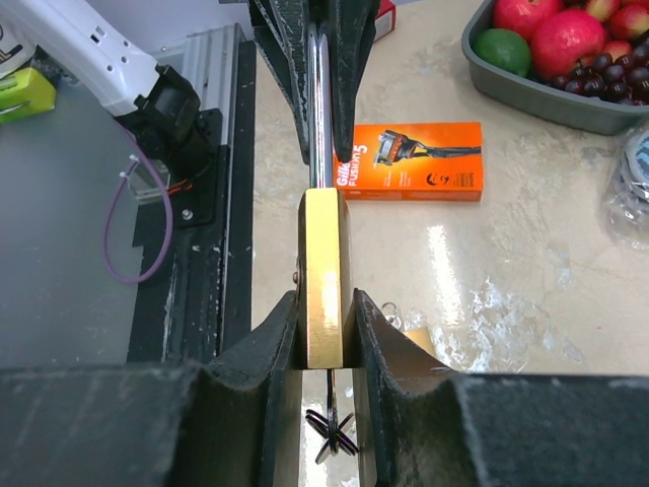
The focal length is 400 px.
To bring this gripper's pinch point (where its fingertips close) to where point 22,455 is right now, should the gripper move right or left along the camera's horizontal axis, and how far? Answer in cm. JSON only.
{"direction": "left", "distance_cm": 2.2}

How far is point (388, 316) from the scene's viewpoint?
0.431 metres

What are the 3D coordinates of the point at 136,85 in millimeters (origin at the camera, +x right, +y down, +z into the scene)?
(-208, -174, 419)

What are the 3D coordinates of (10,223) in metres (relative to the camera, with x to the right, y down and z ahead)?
(-0.488, -0.039, 0.597)

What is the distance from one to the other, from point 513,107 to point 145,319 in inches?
20.99

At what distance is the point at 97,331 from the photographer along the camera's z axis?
48.9cm

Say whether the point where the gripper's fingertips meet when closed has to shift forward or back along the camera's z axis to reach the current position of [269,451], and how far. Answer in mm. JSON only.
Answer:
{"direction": "back", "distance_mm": 90}

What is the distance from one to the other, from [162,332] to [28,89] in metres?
0.503

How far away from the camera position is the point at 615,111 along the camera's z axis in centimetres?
41.4

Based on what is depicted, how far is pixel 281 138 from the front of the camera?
0.568 m

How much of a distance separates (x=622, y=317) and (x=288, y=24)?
416 mm

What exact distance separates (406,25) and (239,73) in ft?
0.901

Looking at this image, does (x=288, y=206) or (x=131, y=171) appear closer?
(x=288, y=206)

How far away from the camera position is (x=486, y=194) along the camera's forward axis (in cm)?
47.0

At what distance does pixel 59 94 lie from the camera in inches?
27.82

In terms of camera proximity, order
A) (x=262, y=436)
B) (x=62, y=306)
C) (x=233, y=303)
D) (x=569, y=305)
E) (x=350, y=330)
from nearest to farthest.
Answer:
1. (x=262, y=436)
2. (x=350, y=330)
3. (x=569, y=305)
4. (x=233, y=303)
5. (x=62, y=306)

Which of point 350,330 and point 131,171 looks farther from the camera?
point 131,171

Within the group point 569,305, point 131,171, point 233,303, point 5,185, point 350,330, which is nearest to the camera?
point 350,330

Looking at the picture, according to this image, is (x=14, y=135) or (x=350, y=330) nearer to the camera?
(x=350, y=330)

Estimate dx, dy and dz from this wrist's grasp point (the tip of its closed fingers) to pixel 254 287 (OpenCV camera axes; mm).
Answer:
(-93, 27, 329)

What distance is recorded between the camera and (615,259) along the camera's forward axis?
41.1 cm

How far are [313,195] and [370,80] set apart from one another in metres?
0.534

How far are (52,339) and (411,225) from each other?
1.539 feet

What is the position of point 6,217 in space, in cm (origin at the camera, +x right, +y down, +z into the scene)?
(-50.1, -4.9, 60.5)

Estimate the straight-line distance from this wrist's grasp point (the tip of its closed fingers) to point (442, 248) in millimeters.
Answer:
330

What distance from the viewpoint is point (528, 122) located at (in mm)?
500

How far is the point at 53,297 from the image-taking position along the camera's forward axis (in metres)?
0.524
